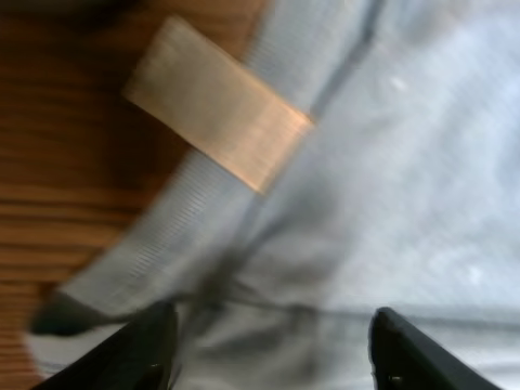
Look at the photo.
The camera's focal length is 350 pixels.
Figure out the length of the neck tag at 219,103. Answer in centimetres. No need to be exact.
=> 5 centimetres
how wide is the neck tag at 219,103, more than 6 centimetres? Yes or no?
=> No
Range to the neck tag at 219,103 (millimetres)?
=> 105 millimetres
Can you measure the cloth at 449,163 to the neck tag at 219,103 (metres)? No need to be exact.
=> 0.08 metres
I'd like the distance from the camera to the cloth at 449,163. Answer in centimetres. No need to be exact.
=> 12 centimetres
